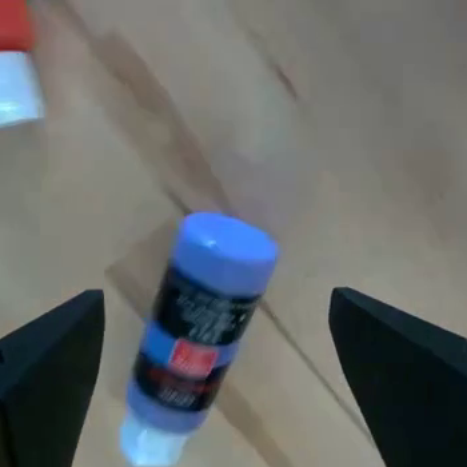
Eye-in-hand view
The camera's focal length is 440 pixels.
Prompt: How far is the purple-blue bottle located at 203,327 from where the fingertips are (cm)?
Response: About 3.2 cm.

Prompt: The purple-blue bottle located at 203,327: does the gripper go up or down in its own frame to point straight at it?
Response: Down.

